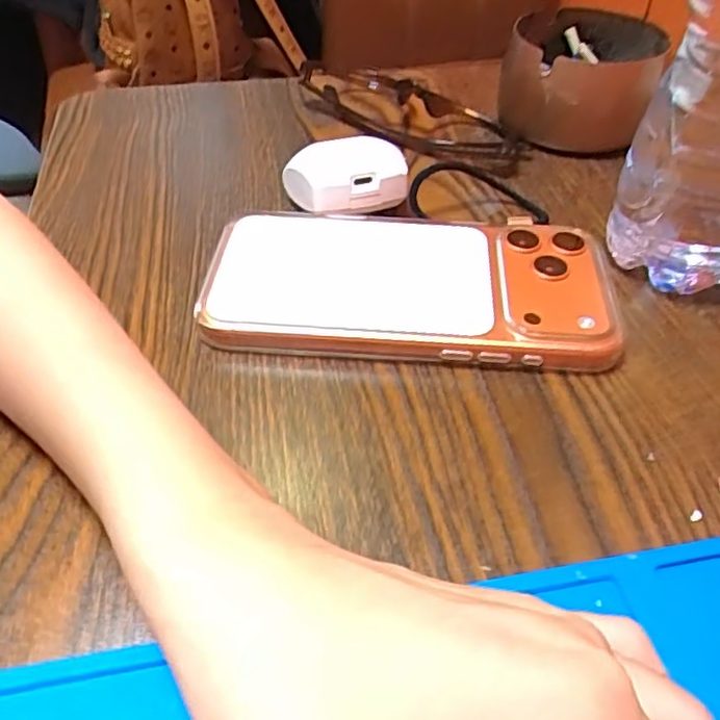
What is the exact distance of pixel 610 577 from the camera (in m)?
0.198

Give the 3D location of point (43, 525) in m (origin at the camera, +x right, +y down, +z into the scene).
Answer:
(-0.097, 0.051, 0.211)

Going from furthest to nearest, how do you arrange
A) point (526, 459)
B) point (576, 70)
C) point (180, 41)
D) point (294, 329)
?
point (180, 41) → point (576, 70) → point (294, 329) → point (526, 459)

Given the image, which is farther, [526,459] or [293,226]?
[293,226]

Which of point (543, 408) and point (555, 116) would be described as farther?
point (555, 116)

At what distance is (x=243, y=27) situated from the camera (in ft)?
3.617

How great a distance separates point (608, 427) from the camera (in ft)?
0.788

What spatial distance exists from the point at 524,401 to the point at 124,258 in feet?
0.603

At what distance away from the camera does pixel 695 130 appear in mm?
264

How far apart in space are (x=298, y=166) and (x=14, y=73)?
4.157 ft

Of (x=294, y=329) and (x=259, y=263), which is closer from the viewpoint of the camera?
(x=294, y=329)

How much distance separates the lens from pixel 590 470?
22.8 cm

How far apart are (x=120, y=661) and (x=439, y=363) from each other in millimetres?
146

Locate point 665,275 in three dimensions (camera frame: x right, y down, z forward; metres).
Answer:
(0.133, -0.037, 0.298)

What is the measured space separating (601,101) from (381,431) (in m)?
0.245

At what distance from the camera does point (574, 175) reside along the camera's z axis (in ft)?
1.187

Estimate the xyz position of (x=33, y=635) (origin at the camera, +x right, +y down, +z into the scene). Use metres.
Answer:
(-0.089, 0.075, 0.187)

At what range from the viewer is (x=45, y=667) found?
0.177 metres

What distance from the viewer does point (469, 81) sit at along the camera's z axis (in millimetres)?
461

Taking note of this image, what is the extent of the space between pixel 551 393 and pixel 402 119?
23.0cm

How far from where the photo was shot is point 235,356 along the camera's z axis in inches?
10.51

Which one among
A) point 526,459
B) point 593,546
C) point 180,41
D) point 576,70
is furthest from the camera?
point 180,41

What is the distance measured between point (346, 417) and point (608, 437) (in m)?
0.091
